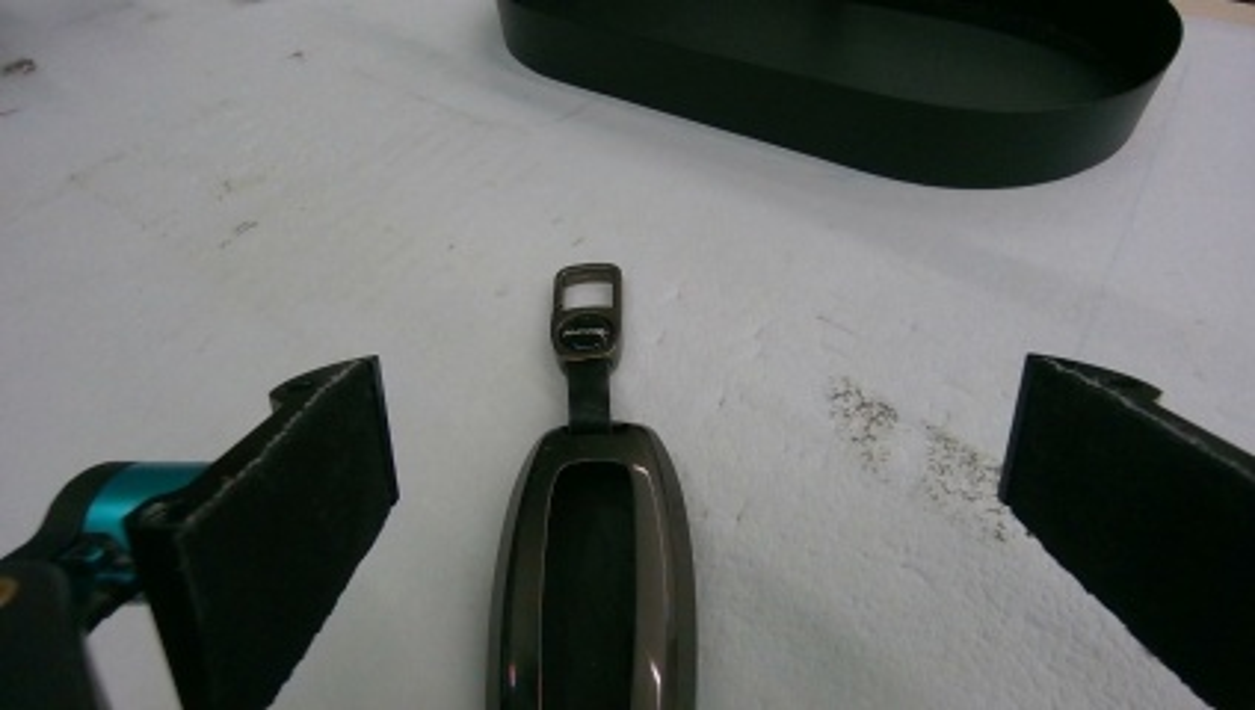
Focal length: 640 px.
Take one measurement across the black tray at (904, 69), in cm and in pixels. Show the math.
True size ≈ 19.4 cm
Opposite edges: (608, 93), (1152, 93)
Size in the image = 1152 − 608 = 544 px
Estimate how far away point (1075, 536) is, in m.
0.08
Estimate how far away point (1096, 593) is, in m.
0.08
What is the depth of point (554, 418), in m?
0.17
